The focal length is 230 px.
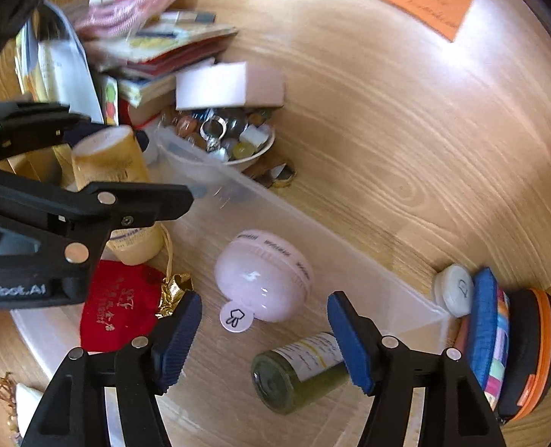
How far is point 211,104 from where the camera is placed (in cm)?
16.1

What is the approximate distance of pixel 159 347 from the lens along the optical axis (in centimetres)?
6.4

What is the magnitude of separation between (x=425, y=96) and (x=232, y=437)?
0.301m

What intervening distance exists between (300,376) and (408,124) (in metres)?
0.207

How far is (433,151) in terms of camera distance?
0.170 meters

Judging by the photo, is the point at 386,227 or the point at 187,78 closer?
the point at 187,78

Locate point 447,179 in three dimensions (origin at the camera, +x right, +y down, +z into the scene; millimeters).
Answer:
(166, -45, 178)

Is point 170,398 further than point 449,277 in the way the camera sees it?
No

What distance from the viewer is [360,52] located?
14.6 cm

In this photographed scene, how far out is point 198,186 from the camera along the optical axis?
20.3cm

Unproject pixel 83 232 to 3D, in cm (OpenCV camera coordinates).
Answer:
(-5.5, 0.2, 5.0)

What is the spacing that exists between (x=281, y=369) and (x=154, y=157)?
7.18 inches

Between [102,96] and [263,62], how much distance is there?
15.4cm

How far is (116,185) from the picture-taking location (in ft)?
0.245

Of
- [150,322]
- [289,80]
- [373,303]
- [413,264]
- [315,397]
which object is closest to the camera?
[315,397]

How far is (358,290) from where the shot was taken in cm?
14.8

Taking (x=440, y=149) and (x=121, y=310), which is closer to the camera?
(x=121, y=310)

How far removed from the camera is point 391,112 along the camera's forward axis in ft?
0.557

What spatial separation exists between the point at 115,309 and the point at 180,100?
171 millimetres

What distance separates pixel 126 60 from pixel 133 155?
3.46 inches

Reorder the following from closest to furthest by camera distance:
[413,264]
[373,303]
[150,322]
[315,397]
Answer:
1. [315,397]
2. [150,322]
3. [373,303]
4. [413,264]

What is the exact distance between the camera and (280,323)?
0.557ft

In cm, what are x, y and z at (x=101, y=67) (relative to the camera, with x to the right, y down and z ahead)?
(-13.8, -13.1, 11.8)
